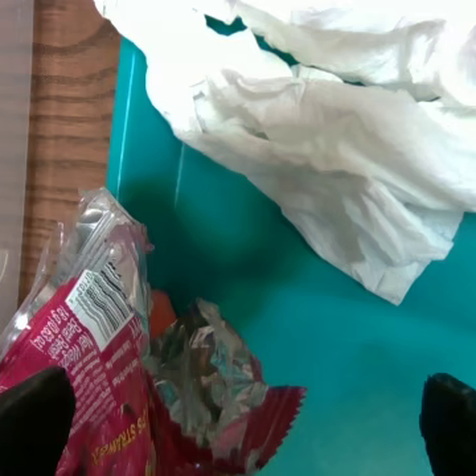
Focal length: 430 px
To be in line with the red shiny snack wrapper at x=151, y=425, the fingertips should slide 21 mm left.
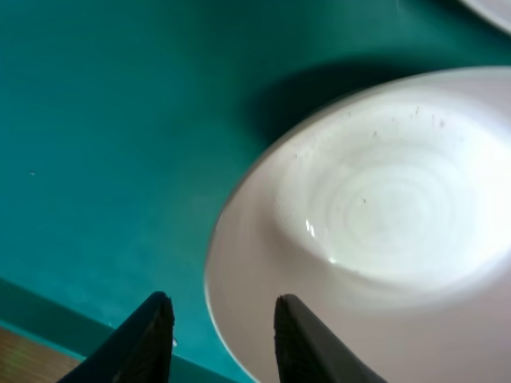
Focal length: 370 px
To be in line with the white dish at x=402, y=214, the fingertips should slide 63 mm right.
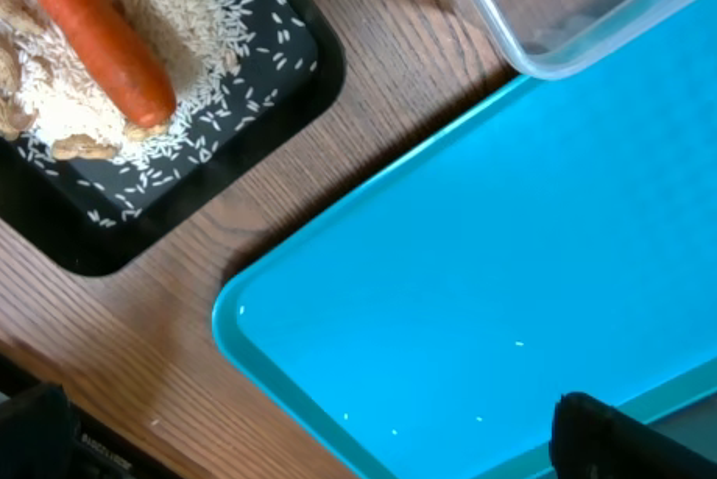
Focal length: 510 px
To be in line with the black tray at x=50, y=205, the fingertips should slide 148 mm left.
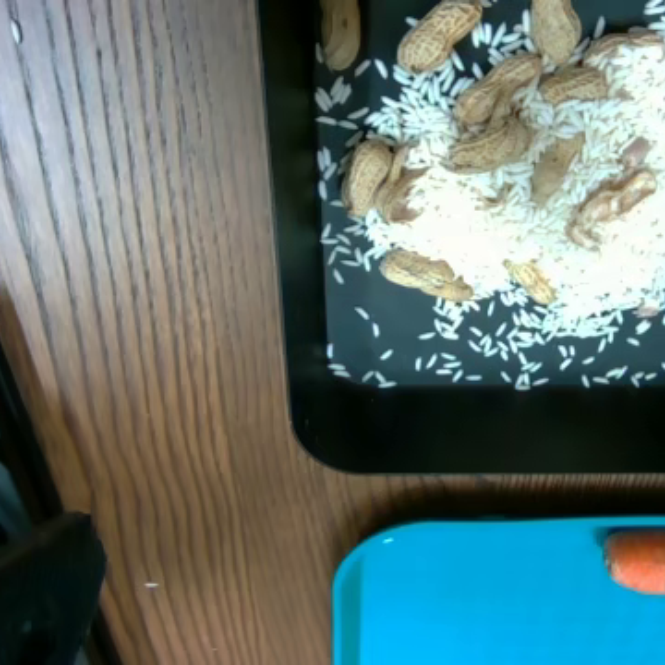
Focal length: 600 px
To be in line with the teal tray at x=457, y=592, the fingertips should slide 36 mm right.
